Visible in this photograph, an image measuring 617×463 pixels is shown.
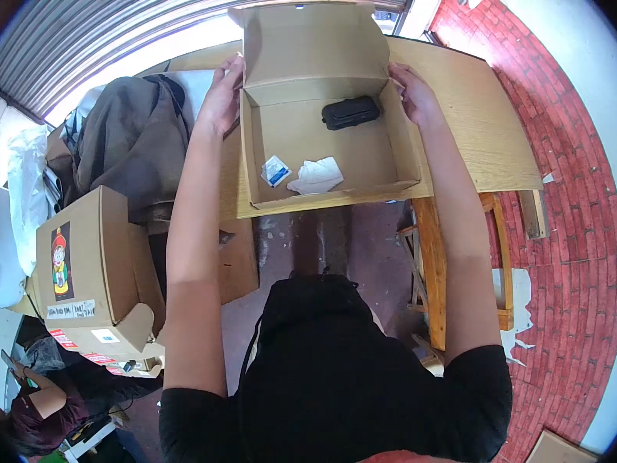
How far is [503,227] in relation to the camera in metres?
0.65

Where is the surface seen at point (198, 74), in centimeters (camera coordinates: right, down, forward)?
(-26.1, -37.2, 42.6)

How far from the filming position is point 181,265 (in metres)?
0.28

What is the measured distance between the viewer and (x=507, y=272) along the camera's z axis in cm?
61.2

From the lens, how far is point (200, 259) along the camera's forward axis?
11.38 inches

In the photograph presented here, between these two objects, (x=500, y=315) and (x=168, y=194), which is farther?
(x=500, y=315)

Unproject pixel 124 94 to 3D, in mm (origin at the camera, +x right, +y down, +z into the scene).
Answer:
(-406, -304, 334)

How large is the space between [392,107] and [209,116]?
1.039 feet

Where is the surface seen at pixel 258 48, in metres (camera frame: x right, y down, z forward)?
(-0.094, -0.344, 0.340)

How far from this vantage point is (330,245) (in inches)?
56.26

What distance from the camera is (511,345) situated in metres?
0.57

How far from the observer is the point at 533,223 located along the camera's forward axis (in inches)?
18.82

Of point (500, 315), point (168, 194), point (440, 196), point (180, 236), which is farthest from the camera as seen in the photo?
point (500, 315)

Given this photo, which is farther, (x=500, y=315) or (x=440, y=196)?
(x=500, y=315)

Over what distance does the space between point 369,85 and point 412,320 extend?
54.41 inches

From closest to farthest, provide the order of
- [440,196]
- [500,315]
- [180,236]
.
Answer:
[180,236]
[440,196]
[500,315]

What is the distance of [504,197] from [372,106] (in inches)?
25.71

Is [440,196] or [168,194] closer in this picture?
[440,196]

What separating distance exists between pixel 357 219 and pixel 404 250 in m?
0.35

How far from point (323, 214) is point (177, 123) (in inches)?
44.75

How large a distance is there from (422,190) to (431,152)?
104 mm

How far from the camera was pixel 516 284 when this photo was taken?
23.26 inches

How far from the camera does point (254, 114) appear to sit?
39.6 cm
